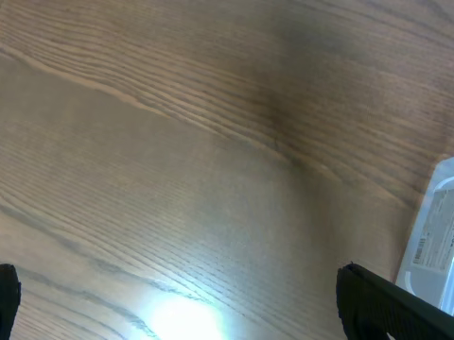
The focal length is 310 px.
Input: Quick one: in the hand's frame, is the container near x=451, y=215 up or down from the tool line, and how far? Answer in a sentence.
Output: Go 9.1 centimeters down.
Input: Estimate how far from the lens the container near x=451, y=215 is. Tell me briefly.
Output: 28.5 centimeters from the camera.
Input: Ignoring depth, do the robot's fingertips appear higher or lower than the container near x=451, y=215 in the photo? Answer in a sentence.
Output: The robot's fingertips are lower in the photo.
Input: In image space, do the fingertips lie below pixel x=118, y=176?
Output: Yes.
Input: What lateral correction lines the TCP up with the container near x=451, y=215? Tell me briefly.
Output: From here, 24.9 centimeters to the right.
